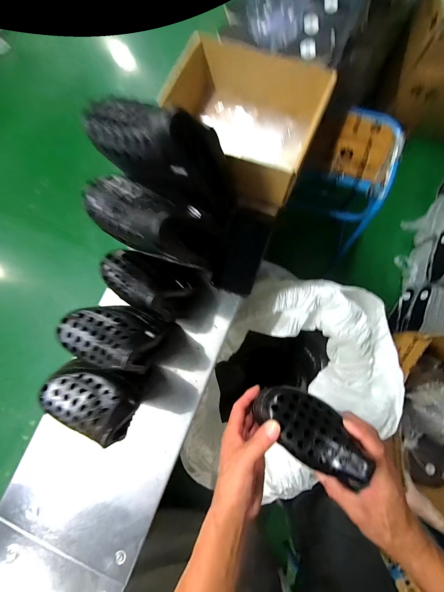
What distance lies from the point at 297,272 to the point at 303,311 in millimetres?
654

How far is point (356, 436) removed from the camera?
0.32 meters

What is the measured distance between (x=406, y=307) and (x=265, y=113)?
0.96 m

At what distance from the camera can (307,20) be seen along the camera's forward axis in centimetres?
47.1

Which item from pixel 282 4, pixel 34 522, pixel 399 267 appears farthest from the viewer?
pixel 399 267

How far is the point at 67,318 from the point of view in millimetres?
335

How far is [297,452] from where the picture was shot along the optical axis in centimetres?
31.7

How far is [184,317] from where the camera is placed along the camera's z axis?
0.45 metres

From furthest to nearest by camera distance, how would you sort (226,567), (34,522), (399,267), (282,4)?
(399,267)
(282,4)
(34,522)
(226,567)

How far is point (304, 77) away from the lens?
0.47m

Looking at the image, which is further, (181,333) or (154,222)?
(181,333)

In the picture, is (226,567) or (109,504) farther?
(109,504)

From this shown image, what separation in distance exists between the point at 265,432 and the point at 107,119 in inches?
16.42

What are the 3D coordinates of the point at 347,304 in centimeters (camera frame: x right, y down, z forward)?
(29.5, 2.0, 59.5)

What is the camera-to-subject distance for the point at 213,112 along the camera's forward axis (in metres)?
0.53

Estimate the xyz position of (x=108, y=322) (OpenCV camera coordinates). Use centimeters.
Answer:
(-15.3, 3.6, 34.2)

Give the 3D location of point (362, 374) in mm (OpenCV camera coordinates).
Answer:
(387, 218, 700)

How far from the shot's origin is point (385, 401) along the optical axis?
2.125 feet

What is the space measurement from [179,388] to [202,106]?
22.08 inches

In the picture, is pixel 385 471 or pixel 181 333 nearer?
pixel 385 471

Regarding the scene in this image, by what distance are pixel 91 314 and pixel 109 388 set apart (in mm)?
101

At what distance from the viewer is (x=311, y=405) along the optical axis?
1.108 feet

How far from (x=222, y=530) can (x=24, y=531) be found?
0.34 meters
